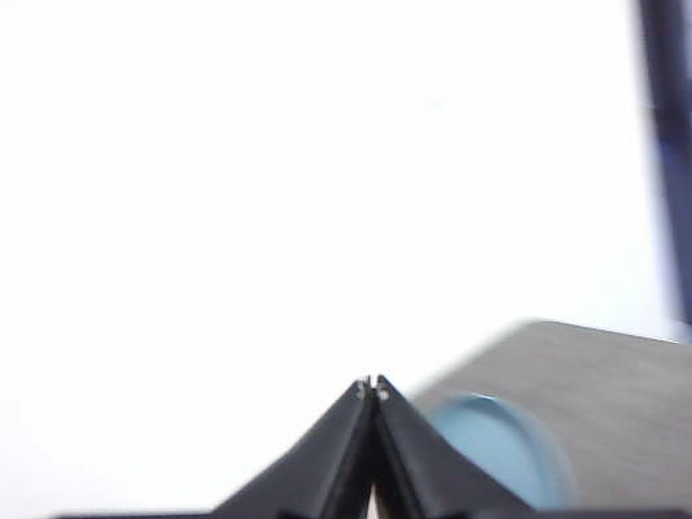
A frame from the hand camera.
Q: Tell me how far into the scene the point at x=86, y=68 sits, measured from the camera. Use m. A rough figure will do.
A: Roughly 0.69 m.
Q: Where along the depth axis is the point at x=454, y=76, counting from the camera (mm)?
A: About 1010 mm from the camera.
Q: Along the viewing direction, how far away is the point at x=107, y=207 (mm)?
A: Around 728 mm.
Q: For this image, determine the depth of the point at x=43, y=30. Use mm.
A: I'd say 666 mm.
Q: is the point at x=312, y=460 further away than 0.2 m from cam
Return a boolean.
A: False
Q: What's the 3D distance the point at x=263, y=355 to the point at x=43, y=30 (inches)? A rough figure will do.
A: About 19 in apart.
